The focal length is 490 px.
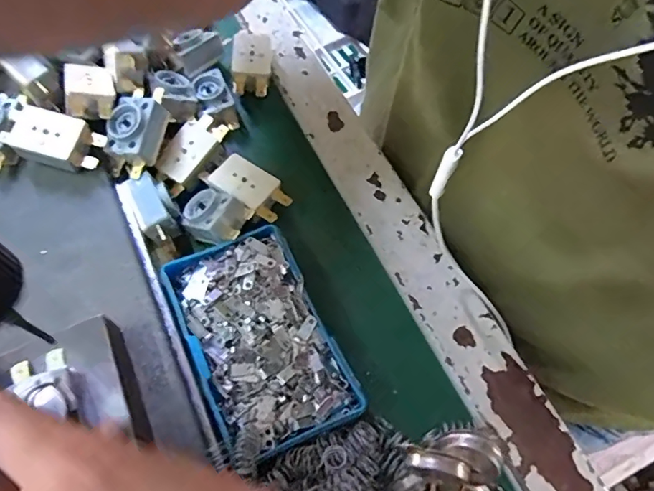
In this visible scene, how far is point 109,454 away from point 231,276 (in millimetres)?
145

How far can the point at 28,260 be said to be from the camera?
25.9 cm

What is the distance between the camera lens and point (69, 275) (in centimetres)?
25.8

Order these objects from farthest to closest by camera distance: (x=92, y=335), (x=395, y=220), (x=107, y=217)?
1. (x=395, y=220)
2. (x=107, y=217)
3. (x=92, y=335)

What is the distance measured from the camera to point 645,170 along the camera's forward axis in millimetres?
211

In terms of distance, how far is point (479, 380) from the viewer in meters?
0.273

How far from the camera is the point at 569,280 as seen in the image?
26.8cm

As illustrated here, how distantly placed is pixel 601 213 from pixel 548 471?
0.428 feet

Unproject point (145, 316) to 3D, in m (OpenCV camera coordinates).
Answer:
(-0.095, 0.037, 0.251)

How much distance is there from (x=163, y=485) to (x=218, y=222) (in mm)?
169

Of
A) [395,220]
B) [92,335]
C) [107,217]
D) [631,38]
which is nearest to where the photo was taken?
[631,38]

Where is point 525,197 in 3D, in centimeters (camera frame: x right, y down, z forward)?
(10.6, -2.6, 27.2)

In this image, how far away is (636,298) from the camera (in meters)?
0.243

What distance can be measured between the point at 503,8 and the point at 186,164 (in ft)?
0.635

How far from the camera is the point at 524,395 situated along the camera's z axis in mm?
272

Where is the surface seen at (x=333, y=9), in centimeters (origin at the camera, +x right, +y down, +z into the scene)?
(0.8, -30.7, 64.3)

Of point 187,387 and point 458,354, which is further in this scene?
point 458,354

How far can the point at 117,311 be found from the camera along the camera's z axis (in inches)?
9.84

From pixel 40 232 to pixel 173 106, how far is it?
0.369 ft

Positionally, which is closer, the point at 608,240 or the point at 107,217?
the point at 608,240

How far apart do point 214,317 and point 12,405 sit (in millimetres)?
122

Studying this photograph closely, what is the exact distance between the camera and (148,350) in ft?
0.797

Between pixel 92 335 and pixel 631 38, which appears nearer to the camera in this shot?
pixel 631 38
